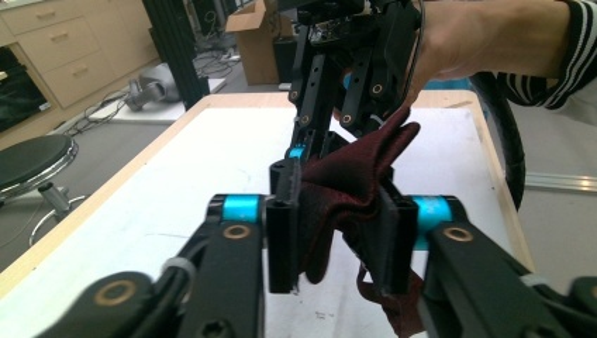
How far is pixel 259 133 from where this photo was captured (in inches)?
20.91

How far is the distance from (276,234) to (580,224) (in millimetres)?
1456

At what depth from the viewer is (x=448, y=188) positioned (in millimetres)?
366

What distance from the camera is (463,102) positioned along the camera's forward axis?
525 mm

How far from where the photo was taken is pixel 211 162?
1.571ft

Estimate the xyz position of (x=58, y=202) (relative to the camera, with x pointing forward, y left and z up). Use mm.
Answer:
(1129, 896, -124)

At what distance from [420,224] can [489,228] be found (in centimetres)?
28.7

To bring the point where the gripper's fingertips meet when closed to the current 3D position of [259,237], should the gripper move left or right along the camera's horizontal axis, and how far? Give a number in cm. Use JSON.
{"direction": "left", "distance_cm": 1.9}

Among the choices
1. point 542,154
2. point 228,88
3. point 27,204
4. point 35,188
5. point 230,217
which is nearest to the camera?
point 230,217

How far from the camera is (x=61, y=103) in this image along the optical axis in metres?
2.370

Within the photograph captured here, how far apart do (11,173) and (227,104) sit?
79.8 cm

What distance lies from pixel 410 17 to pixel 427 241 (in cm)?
14.9

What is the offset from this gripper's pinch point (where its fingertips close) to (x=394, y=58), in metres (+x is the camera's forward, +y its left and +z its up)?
(0.060, -0.045, 0.070)

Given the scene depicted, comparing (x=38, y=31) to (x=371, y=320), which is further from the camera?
(x=38, y=31)

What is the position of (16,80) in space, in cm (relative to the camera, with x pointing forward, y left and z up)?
(210.8, 196.1, 61.1)

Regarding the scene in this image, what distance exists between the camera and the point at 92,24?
253.0 centimetres

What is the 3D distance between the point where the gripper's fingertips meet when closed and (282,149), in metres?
0.368

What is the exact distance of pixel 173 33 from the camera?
127.2cm

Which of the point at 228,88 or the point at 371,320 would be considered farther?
the point at 228,88

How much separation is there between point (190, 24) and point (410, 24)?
367.5 cm

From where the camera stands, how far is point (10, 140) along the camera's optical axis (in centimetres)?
209.0

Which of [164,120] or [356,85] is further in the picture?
[164,120]

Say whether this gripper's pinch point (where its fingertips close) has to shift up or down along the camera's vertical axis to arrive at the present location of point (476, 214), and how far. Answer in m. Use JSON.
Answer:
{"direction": "down", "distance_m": 0.042}

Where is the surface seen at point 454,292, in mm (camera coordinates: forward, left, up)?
(60, -31, -24)

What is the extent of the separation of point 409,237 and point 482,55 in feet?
0.673

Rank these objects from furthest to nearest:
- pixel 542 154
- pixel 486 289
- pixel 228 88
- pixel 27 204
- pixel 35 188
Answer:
pixel 228 88, pixel 27 204, pixel 542 154, pixel 35 188, pixel 486 289

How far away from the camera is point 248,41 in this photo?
7.135 feet
